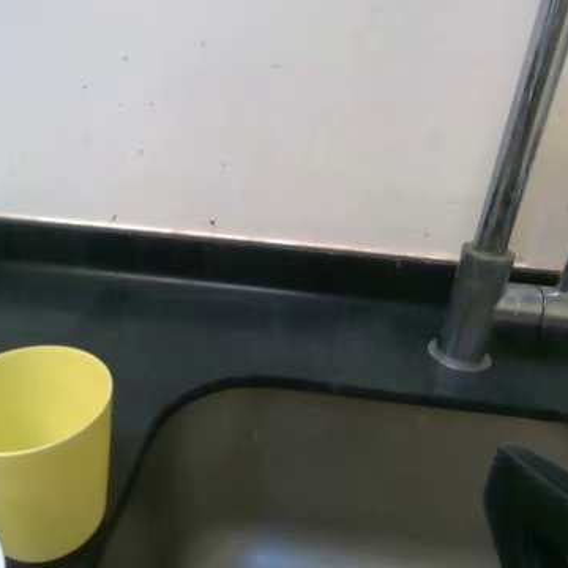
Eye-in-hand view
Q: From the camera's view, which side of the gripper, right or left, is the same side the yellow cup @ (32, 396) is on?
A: left
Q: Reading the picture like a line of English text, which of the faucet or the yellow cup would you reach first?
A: the yellow cup
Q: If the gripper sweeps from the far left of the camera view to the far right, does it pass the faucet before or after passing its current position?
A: after
